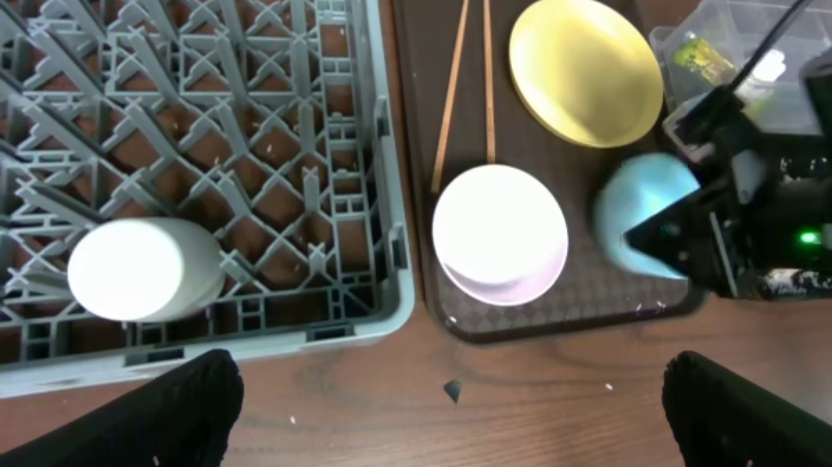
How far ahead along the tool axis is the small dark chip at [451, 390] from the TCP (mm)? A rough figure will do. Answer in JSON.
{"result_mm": 206}
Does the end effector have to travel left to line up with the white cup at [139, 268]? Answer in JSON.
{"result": true}
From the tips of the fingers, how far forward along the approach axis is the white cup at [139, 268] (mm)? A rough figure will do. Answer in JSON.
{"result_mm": 140}
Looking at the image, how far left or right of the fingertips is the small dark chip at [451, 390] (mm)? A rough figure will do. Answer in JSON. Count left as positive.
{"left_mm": -4}
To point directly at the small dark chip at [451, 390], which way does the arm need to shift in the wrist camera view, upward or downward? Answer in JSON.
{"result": "down"}
